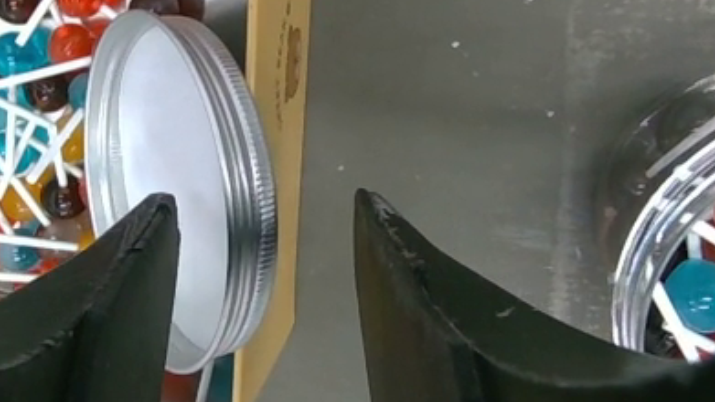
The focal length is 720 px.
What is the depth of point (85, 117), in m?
0.198
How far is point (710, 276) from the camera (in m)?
0.140
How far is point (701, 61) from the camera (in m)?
0.165
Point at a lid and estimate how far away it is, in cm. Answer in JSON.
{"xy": [172, 123], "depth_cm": 17.2}
